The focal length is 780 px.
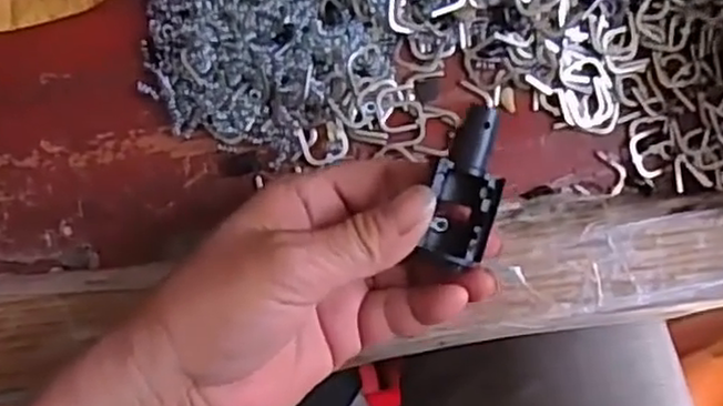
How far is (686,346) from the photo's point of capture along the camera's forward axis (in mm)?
738

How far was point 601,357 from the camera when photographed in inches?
16.41

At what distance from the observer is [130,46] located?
1.006 ft

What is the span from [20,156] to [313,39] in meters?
0.12

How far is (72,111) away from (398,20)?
13.5 cm

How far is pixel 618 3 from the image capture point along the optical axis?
309mm

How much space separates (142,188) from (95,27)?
0.07 m

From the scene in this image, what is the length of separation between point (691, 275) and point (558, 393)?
0.14m

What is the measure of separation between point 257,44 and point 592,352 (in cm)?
24.7

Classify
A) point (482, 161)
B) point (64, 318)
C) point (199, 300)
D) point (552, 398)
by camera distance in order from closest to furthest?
1. point (199, 300)
2. point (482, 161)
3. point (64, 318)
4. point (552, 398)

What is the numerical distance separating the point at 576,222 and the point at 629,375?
154mm

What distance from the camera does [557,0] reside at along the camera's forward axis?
1.008 ft

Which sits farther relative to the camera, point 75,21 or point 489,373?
point 489,373

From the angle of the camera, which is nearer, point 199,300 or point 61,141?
point 199,300

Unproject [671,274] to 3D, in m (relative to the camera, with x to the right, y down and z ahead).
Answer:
(0.120, 0.028, 0.299)

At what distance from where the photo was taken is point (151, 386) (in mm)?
229

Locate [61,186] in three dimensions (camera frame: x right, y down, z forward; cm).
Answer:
(-11.9, -0.6, 30.7)

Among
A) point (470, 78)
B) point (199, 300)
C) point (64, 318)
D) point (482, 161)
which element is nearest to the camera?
point (199, 300)

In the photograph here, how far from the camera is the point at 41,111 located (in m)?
0.31

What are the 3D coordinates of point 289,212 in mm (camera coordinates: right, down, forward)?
(-23, 3, 253)

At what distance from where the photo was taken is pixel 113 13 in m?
0.30

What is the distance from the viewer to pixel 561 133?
0.31 meters
